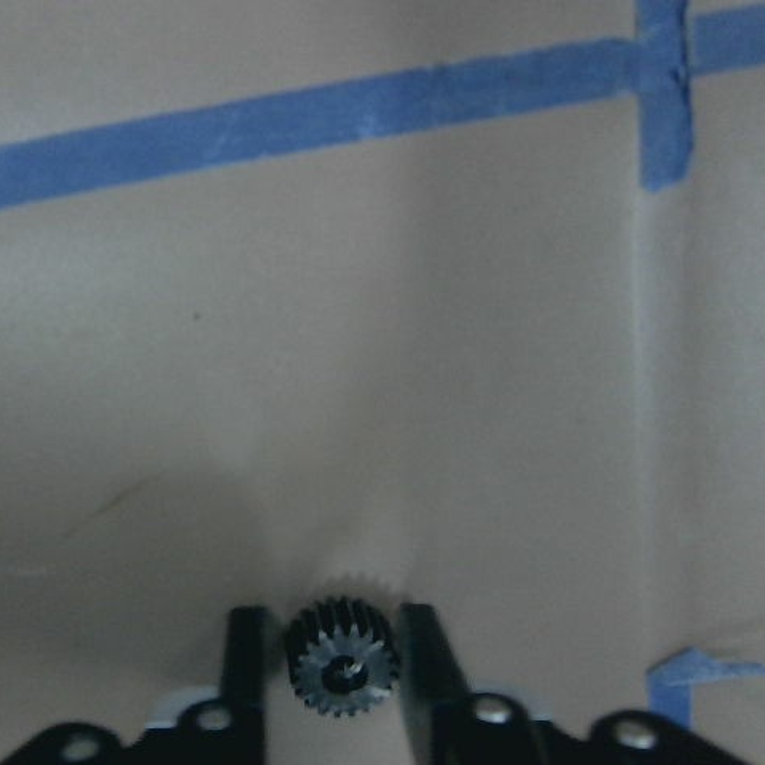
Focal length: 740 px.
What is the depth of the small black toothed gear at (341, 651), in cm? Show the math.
Actual span ≈ 2.4 cm
Endpoints: (333, 598), (351, 714)
Span in pixels = √((351 - 333)² + (714 - 598)²) = 117 px
Depth = focal length · actual span / span in pixels = 740 · 2.4 / 117 = 15.2 cm
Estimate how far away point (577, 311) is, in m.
0.141
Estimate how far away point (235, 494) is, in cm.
14.8
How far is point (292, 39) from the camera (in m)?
0.124
